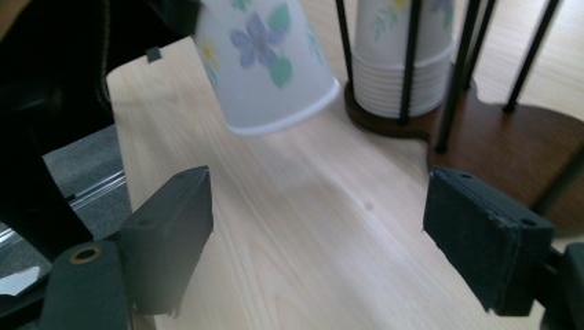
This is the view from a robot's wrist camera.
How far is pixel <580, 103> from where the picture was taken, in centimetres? That's 22.2 centimetres.
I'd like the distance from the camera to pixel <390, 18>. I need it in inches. Somewhere near 7.2 inches.
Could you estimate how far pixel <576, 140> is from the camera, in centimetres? 18.8 centimetres from the camera.
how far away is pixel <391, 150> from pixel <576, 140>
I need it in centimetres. About 11.1 centimetres apart.
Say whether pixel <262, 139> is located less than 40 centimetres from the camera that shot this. Yes.
